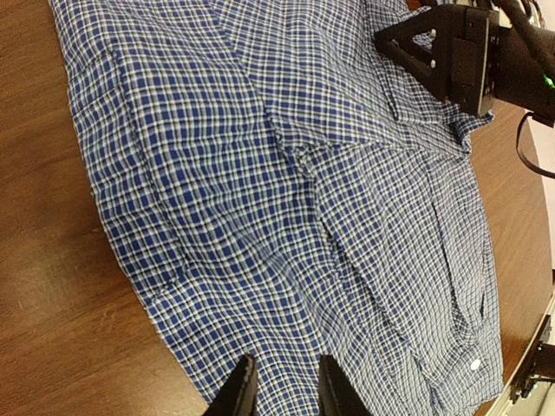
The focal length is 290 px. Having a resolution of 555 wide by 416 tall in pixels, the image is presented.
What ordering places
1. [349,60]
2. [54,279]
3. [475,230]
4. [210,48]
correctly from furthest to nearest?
[475,230] → [349,60] → [210,48] → [54,279]

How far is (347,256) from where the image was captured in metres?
0.18

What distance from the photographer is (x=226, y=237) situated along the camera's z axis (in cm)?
12.7

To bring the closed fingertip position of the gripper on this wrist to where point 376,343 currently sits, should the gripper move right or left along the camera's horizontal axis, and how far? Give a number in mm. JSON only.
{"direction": "right", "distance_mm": 65}

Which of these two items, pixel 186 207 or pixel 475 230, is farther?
pixel 475 230

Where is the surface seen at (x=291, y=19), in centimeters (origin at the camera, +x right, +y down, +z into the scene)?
(0.5, -13.0, 16.2)

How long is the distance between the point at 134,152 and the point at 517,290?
475mm

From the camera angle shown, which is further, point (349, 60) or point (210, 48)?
point (349, 60)

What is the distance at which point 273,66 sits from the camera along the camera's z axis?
0.15m

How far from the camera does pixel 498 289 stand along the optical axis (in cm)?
29.0

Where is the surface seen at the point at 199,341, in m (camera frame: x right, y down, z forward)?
(-0.043, 0.063, 0.136)

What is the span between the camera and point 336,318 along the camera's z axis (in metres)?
0.17

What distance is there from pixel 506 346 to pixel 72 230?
20.04 inches

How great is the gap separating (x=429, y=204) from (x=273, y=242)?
13.2 cm

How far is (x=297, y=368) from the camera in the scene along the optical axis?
0.15 m

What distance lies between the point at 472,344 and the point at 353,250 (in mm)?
186

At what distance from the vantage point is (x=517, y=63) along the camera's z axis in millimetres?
113

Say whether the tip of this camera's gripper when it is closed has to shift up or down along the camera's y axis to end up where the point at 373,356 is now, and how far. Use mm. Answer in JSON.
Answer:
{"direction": "down", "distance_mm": 44}

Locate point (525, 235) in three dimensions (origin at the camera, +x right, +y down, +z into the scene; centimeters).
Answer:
(36.9, 2.8, 34.1)

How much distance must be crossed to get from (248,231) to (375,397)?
155 millimetres

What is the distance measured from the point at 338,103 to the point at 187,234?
0.11 metres

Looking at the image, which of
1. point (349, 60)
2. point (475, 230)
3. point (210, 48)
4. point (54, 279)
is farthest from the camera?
point (475, 230)

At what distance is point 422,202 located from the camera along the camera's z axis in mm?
203

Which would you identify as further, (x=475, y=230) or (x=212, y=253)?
(x=475, y=230)

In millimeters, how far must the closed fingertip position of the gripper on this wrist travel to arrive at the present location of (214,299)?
59

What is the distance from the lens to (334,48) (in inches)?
6.98

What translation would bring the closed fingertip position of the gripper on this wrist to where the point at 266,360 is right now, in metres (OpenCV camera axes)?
(-0.011, 0.025, 0.052)
